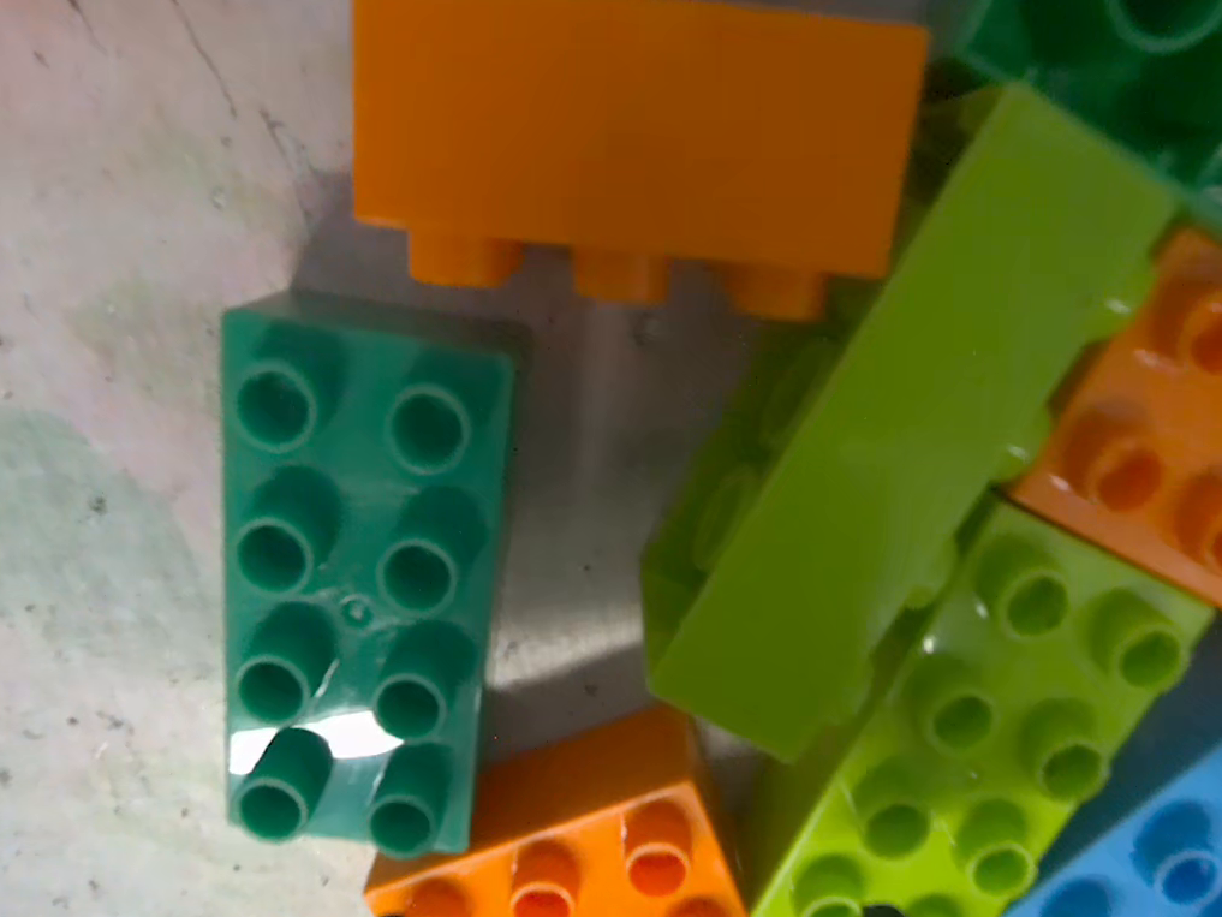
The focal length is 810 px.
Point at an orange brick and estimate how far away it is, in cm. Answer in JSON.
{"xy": [586, 915], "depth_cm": 11.3}
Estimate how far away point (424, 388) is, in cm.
8.7
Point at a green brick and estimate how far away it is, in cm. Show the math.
Pixel: (362, 393)
Edge pixels: (225, 563), (494, 589)
Apparent span = √((494 − 225)² + (589 − 563)²) = 270 px
Actual span ≈ 3.0 cm
Distance from the camera = focal length × actual span / apparent span = 810 × 3.0 / 270 = 9.0 cm
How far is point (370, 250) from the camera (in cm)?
10.5
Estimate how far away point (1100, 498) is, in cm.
9.1
